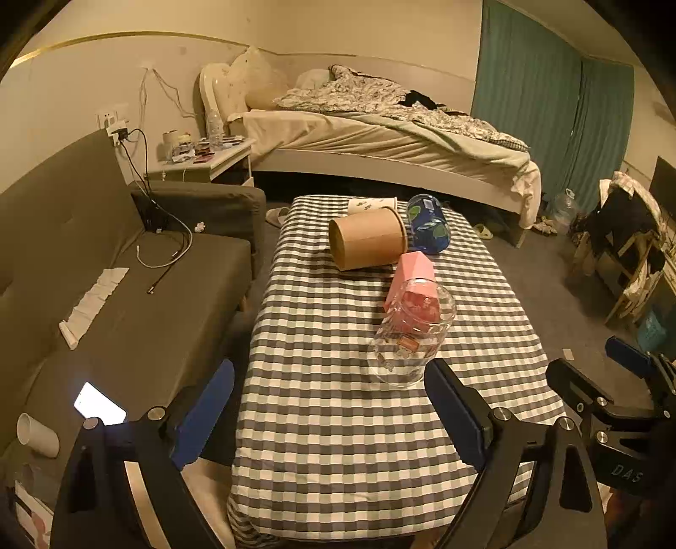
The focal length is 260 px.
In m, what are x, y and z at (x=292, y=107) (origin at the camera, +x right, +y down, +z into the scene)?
(-0.213, -1.075, 1.252)

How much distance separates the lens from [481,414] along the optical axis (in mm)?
69

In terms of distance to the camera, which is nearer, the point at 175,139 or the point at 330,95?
the point at 175,139

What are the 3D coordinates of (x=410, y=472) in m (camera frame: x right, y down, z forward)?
(0.074, 0.166, 0.183)

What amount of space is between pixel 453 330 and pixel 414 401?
0.385 feet

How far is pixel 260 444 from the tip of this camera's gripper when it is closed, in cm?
13.8

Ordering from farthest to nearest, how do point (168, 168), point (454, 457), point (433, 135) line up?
point (433, 135)
point (168, 168)
point (454, 457)

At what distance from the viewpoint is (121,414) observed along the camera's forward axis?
34.1 centimetres

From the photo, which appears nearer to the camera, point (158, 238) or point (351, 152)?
point (158, 238)

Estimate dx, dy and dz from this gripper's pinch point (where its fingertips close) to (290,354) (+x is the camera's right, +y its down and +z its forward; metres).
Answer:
(-0.040, 0.036, 0.141)

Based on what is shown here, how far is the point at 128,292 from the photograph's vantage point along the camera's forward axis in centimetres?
57.5

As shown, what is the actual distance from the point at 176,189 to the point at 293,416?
0.843m

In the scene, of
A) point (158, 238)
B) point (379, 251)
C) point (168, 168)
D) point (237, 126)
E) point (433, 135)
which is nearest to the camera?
point (379, 251)

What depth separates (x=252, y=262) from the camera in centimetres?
84.5

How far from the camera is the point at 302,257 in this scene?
0.390 meters

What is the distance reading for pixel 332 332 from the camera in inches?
11.65

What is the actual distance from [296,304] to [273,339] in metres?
0.057

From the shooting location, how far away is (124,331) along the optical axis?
0.488 meters

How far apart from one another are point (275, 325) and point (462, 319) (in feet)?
0.800

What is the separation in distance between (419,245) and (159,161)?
124.2 cm

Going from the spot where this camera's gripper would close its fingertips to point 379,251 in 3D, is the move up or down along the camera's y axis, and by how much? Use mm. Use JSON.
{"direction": "up", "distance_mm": 84}

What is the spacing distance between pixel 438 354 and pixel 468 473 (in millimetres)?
145

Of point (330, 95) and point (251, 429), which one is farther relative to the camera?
point (330, 95)

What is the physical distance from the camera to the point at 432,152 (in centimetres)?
121.0

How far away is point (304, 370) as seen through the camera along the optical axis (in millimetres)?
260

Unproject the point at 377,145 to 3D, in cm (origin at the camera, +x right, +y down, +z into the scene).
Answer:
(26.5, -77.7, 124.1)

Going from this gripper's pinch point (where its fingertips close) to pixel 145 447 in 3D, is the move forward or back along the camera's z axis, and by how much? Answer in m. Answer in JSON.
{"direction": "back", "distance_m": 0.078}
